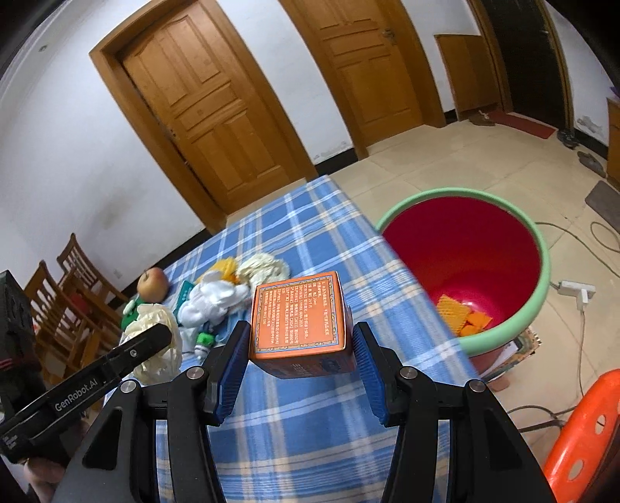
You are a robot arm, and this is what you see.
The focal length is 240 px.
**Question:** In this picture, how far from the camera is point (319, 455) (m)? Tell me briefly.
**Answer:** From the lens, point (319, 455) is about 0.139 metres away.

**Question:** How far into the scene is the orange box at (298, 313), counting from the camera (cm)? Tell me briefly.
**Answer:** The orange box at (298, 313) appears at a camera distance of 11.4 centimetres.

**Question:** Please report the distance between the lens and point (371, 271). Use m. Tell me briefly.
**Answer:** Looking through the camera, point (371, 271) is about 0.246 metres away.

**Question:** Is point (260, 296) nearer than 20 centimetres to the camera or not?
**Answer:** Yep

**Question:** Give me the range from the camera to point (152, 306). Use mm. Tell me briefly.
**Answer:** The range from the camera to point (152, 306) is 172 millimetres.

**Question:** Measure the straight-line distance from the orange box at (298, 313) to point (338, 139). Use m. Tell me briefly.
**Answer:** Measured point to point, the orange box at (298, 313) and point (338, 139) are 1.819 metres apart.

